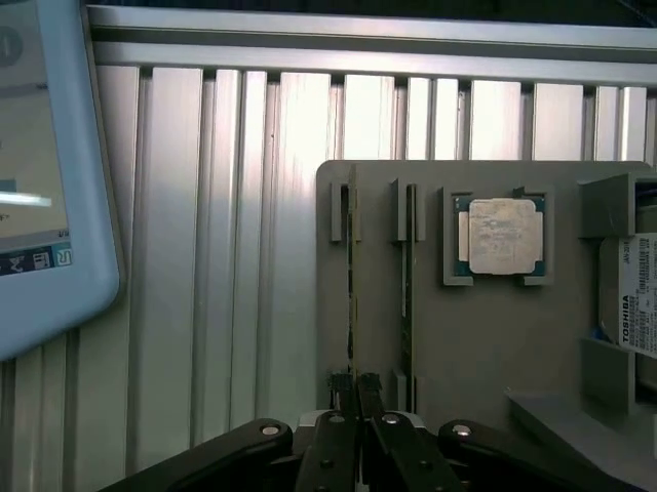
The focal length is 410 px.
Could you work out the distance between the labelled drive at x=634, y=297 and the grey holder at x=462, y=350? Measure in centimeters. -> ~9.3cm
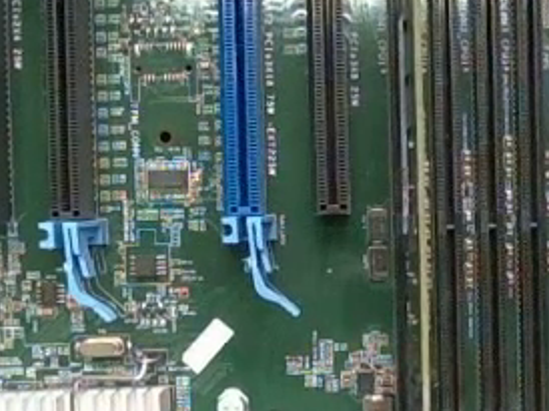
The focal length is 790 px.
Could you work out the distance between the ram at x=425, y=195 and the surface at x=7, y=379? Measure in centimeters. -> ~11.1cm
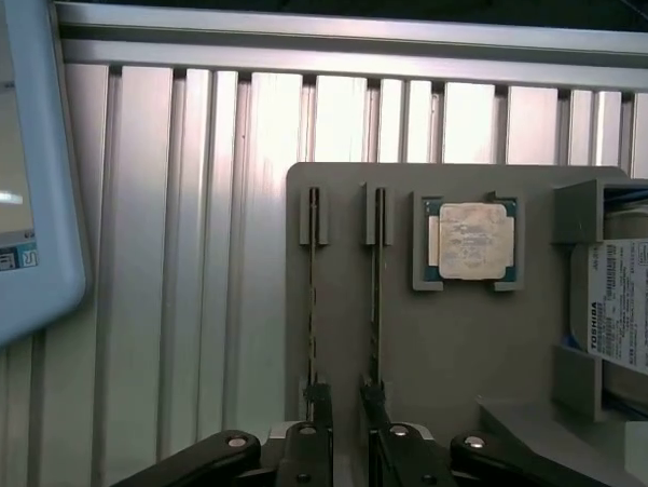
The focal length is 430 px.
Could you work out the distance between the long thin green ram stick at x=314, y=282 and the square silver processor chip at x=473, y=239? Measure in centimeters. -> ~9.5cm
